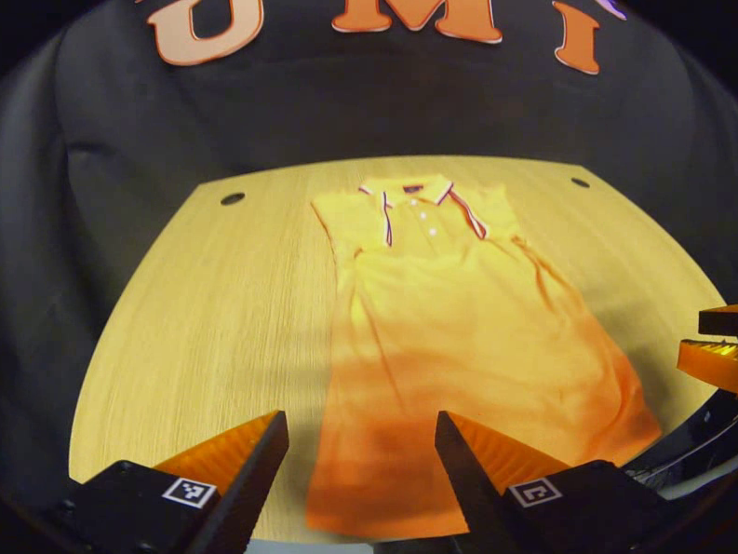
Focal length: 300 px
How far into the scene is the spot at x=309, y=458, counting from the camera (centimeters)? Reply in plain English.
Depth: 17.6 centimetres.
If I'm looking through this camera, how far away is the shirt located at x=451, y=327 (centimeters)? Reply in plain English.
Estimated at 25.8 centimetres.
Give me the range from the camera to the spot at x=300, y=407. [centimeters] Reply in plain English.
21.0 centimetres from the camera.
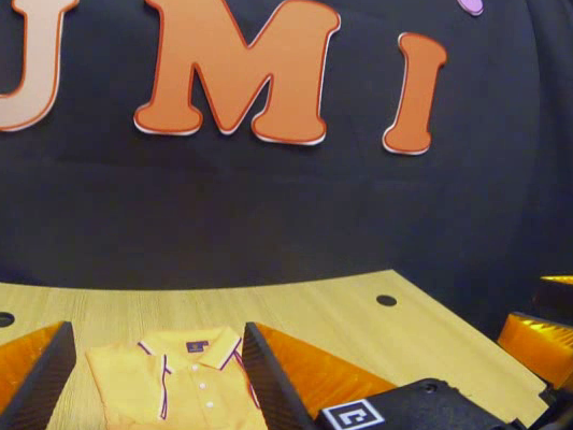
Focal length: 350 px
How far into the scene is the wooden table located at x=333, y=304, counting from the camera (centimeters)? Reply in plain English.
Depth: 73.8 centimetres.
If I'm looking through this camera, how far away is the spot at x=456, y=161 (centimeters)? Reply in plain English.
Estimated at 86.6 centimetres.
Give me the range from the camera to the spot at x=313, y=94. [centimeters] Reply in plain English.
61.9 centimetres from the camera.
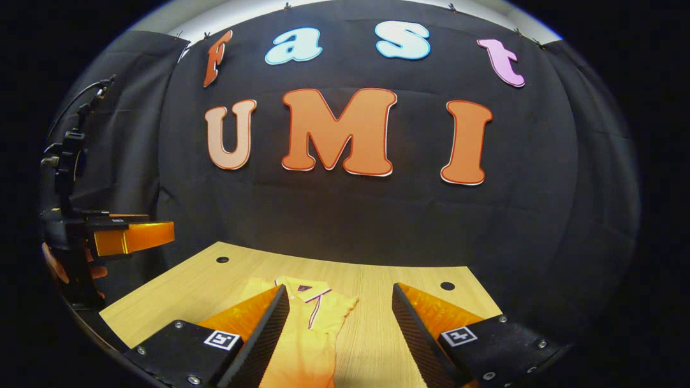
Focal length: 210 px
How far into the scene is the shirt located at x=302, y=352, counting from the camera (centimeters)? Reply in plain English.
Depth: 27.6 centimetres.
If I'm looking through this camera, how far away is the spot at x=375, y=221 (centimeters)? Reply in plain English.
Estimated at 67.9 centimetres.
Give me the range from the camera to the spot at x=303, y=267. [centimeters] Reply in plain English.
67.9 centimetres from the camera.
